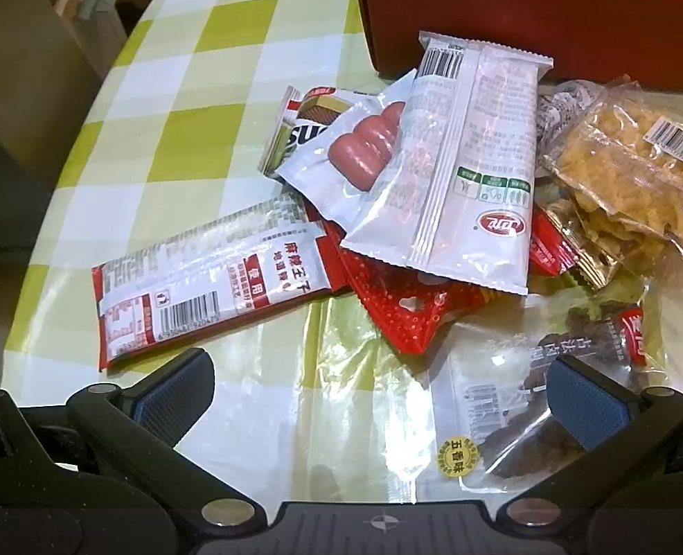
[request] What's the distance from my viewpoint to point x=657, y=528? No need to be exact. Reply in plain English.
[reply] The scene depth at point x=657, y=528 is 2 inches.
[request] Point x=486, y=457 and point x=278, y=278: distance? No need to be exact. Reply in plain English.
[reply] Measured point to point, point x=486, y=457 and point x=278, y=278 are 5 inches apart.
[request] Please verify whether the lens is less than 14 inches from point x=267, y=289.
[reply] Yes.
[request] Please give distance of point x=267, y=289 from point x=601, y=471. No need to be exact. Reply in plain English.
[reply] distance from point x=267, y=289 to point x=601, y=471 is roughly 7 inches
